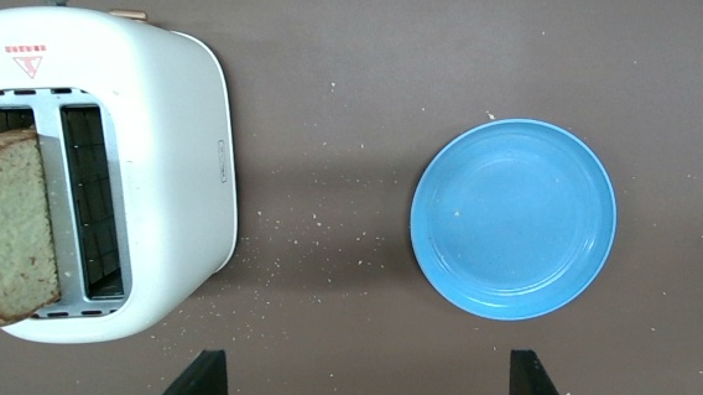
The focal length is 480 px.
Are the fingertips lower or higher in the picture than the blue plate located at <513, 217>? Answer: lower
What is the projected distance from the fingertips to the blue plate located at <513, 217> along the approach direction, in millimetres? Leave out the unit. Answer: 313
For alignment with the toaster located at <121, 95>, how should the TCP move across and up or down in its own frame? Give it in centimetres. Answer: left: 16.2, up: 10.1
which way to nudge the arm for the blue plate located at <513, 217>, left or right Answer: right
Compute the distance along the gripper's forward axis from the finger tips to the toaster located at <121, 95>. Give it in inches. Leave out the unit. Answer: 5.5
